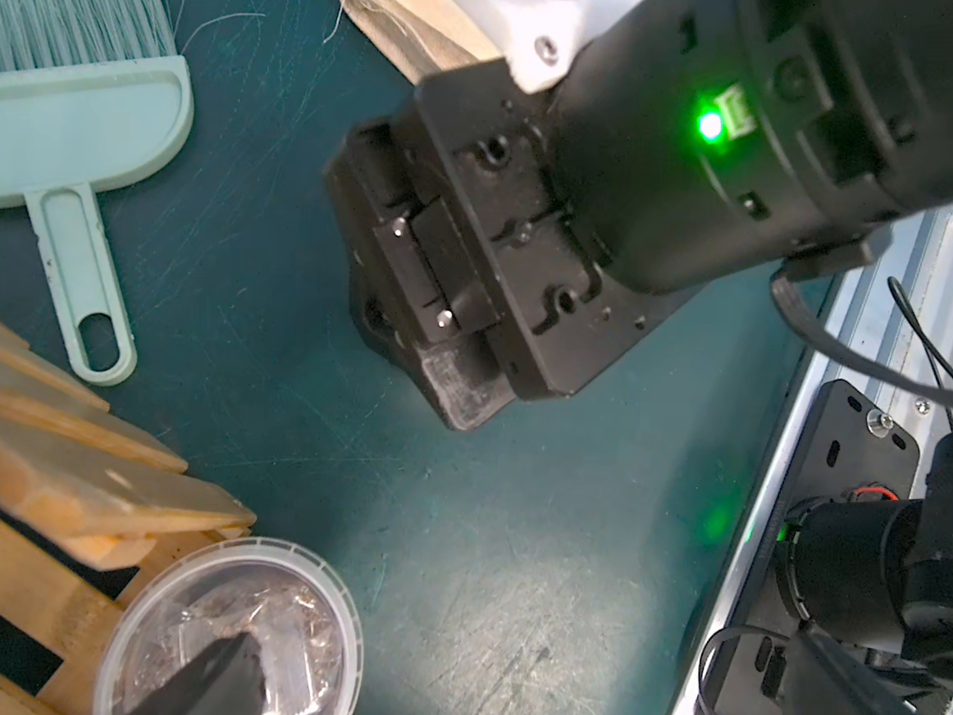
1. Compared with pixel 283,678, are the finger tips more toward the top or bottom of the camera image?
top
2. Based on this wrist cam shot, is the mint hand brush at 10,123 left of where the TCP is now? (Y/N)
Y
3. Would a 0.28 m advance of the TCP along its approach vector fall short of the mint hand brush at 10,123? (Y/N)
N
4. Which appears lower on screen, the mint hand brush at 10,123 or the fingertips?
the fingertips
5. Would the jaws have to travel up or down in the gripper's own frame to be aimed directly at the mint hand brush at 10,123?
up
